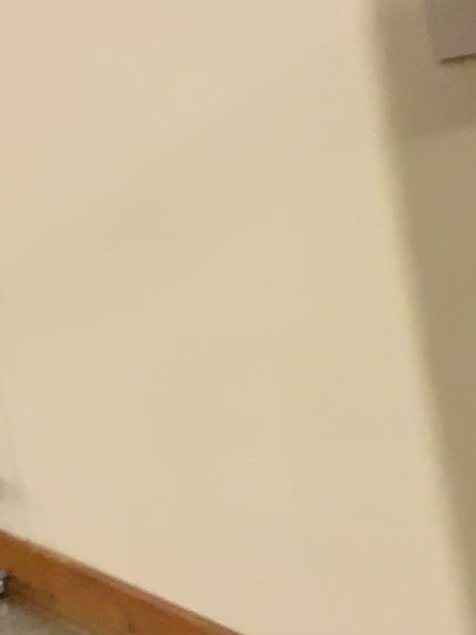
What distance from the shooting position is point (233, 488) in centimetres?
288

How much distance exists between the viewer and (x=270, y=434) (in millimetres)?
2679

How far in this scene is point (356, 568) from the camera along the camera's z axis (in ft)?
8.21

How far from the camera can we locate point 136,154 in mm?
2908

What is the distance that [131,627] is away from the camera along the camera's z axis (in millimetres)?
3496

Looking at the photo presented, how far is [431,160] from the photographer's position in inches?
84.9

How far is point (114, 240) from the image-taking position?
122 inches

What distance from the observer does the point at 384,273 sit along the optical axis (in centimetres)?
220

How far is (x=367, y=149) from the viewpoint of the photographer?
2.16 meters
